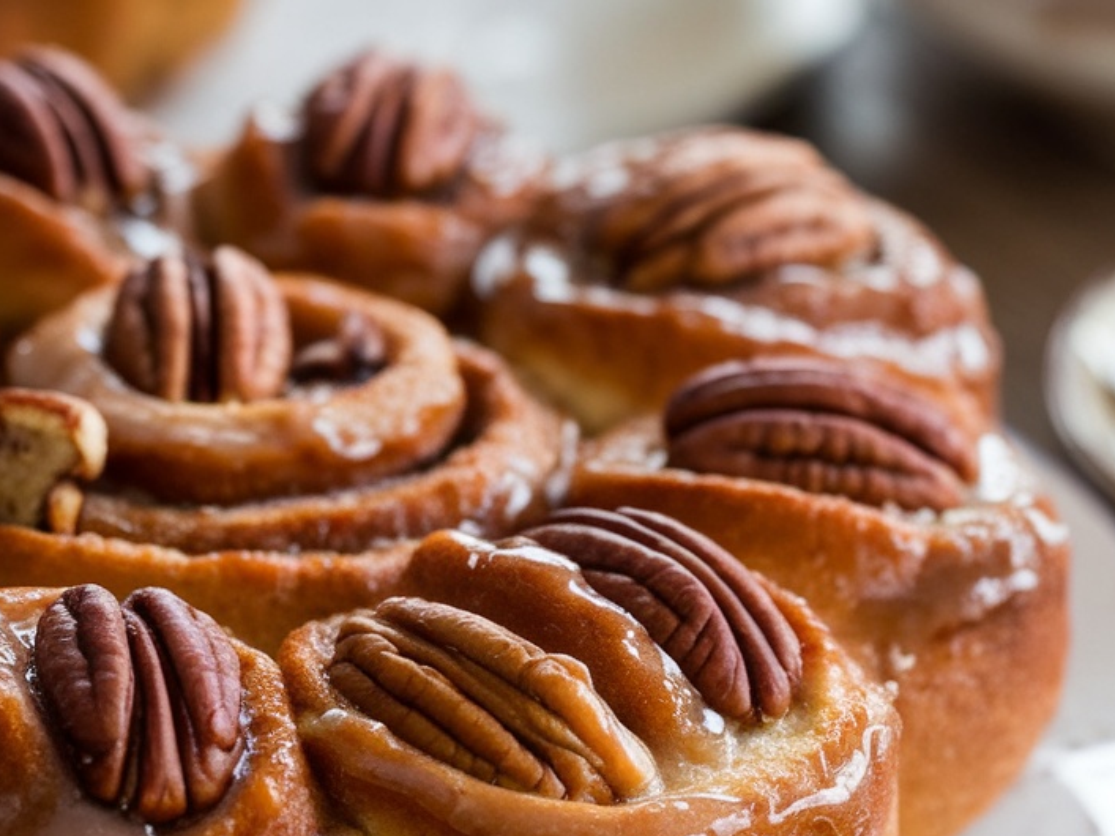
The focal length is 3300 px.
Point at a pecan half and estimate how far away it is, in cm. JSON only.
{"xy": [489, 704], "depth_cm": 32.7}
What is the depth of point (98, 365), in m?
0.374
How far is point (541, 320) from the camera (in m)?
0.401
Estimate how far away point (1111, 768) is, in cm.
39.4
